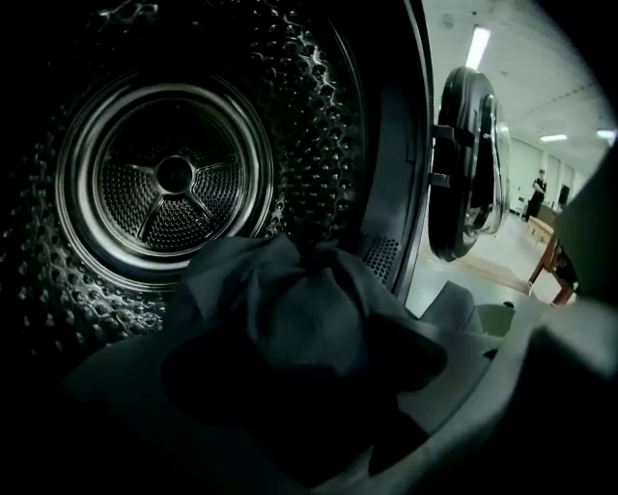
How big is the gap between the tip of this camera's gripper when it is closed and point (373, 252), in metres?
0.110

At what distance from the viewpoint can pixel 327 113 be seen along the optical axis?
0.260m

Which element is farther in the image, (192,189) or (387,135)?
(192,189)

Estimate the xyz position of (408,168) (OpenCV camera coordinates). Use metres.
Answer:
(0.138, -0.108, 0.164)

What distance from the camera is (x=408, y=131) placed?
139 millimetres

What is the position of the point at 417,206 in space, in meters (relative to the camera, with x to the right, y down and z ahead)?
(0.154, -0.057, 0.175)

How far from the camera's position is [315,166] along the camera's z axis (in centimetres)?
36.0

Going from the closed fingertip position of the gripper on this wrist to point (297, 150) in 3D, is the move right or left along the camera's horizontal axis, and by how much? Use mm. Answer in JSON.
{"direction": "left", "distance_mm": 40}

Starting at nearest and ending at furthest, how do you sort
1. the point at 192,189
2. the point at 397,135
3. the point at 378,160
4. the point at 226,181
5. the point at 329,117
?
the point at 397,135 < the point at 378,160 < the point at 329,117 < the point at 192,189 < the point at 226,181

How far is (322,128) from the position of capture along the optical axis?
0.957ft

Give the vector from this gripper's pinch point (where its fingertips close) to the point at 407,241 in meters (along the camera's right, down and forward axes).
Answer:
(0.131, -0.061, 0.074)

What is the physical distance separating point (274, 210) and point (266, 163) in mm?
156

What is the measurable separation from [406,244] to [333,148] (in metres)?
0.274

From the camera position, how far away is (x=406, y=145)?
0.497 feet

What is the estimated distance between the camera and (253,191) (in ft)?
1.432

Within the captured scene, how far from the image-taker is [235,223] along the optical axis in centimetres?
43.9

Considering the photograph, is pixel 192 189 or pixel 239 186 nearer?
pixel 192 189

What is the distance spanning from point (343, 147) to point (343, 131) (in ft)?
0.114

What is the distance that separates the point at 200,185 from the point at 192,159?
0.074m

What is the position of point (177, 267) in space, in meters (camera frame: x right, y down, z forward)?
(-0.364, 0.058, 0.317)

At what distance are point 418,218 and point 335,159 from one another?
237 mm

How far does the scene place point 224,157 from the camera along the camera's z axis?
13.99 inches

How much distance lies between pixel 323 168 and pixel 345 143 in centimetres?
8.3

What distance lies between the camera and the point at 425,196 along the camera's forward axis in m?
0.174

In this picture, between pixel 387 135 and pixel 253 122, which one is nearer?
pixel 387 135

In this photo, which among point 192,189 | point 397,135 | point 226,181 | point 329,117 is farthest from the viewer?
point 226,181
